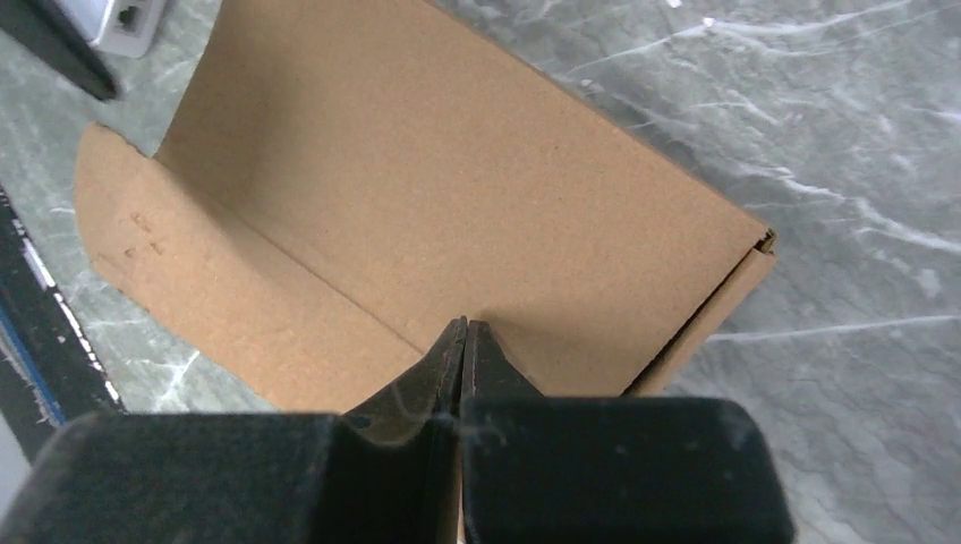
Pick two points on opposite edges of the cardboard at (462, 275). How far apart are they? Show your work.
Actual size ≈ 16.9 cm
Edges: (187, 90), (629, 388)
Size in pixels = √((629 - 187)² + (388 - 90)²) = 533 px
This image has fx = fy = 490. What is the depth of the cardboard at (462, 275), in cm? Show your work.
Depth = focal length × actual size / size in pixels = 490 × 16.9 / 533 = 15.5 cm
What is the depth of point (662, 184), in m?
0.129
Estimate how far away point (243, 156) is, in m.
0.160
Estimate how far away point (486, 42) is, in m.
0.136
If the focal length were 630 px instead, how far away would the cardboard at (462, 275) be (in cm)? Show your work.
Depth = focal length × actual size / size in pixels = 630 × 16.9 / 533 = 20.0 cm
